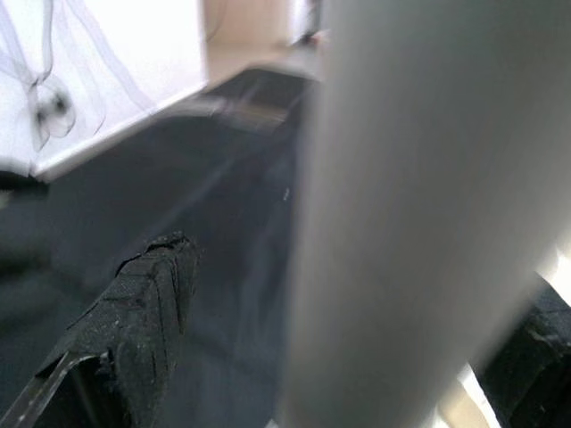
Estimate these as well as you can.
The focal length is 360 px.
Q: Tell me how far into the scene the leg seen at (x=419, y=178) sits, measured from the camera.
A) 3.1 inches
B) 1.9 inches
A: B) 1.9 inches
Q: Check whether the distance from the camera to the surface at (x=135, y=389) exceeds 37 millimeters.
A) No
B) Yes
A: B) Yes
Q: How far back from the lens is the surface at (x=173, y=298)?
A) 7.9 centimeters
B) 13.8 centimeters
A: A) 7.9 centimeters
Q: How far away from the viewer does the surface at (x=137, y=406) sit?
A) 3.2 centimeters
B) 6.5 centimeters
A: B) 6.5 centimeters
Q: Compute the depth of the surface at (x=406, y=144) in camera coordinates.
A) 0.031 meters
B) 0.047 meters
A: B) 0.047 meters
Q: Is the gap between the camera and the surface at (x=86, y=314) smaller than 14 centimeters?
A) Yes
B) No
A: A) Yes
